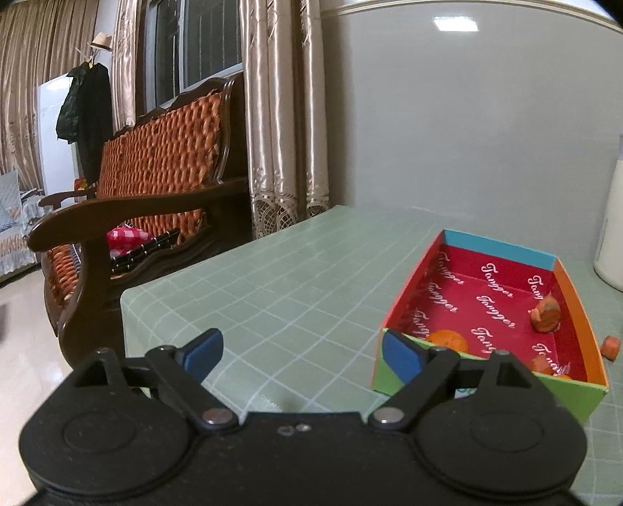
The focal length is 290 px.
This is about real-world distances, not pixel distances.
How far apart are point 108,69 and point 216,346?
2.37m

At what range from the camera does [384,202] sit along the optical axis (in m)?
0.66

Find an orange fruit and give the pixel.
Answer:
[448, 341]

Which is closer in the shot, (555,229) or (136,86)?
(555,229)

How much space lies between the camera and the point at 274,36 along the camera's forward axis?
0.52 m

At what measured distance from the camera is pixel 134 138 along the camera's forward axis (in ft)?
3.72

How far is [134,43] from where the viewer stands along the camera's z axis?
3.878ft

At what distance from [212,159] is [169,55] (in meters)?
1.21

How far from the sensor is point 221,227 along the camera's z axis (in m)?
0.75

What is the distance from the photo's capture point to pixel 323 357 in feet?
0.73

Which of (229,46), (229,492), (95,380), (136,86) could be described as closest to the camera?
(229,492)

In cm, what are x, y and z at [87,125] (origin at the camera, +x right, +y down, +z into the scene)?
(-150.6, -94.8, 140.6)

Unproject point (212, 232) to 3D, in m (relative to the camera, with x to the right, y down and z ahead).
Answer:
(-0.253, -0.082, 0.754)

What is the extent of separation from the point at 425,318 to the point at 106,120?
2185 mm

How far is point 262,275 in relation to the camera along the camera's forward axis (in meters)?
0.36

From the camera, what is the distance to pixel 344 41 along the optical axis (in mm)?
564

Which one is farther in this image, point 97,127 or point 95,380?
point 97,127

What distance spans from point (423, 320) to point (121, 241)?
32.79 inches
